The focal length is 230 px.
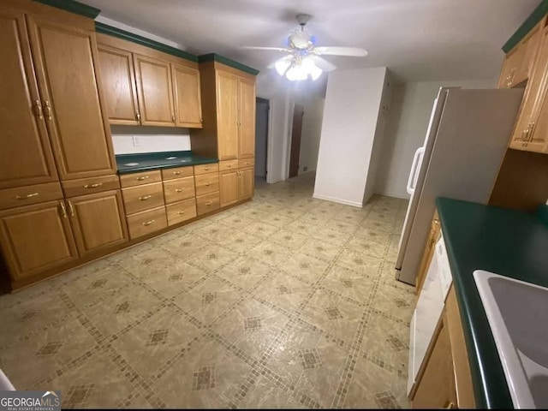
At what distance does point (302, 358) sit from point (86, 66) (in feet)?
8.87

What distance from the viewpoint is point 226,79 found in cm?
304

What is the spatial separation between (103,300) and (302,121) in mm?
5608

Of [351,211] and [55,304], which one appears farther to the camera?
[351,211]

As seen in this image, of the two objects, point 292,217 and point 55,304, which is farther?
point 292,217

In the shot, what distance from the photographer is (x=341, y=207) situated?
3986 mm

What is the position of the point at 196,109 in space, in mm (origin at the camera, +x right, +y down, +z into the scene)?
(-1034, -1286, 3045)

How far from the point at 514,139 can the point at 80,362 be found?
2.98 m

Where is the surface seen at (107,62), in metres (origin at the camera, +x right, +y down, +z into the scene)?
(-1.58, -1.35, 2.16)

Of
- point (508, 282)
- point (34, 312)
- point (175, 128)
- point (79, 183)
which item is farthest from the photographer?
point (175, 128)

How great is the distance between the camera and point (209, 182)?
3178 millimetres

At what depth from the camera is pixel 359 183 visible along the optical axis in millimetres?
3967

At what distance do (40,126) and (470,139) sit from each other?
316 cm

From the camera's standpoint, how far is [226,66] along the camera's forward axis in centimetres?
300

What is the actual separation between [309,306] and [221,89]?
9.15 ft

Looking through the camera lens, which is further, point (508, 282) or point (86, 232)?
point (86, 232)

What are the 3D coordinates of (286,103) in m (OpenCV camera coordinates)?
(0.28, -2.28, 5.09)

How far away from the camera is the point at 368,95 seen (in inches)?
139

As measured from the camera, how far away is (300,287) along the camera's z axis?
1.94 meters

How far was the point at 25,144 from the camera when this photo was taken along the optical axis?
65.0 inches

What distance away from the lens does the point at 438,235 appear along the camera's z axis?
4.92 feet

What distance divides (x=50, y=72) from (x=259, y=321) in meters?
2.38

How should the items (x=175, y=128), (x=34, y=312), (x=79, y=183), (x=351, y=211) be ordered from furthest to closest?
(x=351, y=211), (x=175, y=128), (x=79, y=183), (x=34, y=312)
